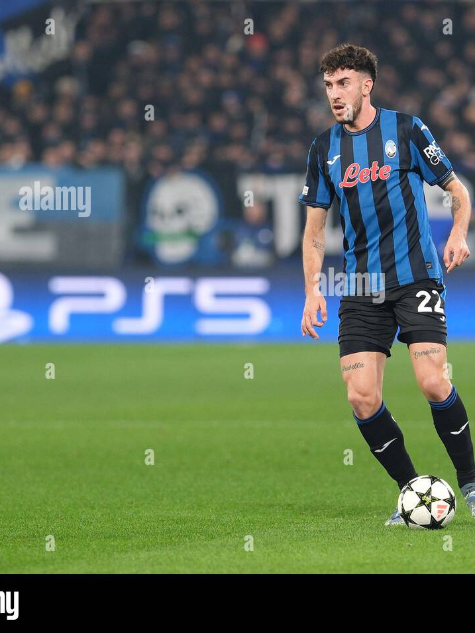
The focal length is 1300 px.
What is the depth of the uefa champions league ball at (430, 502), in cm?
593.8
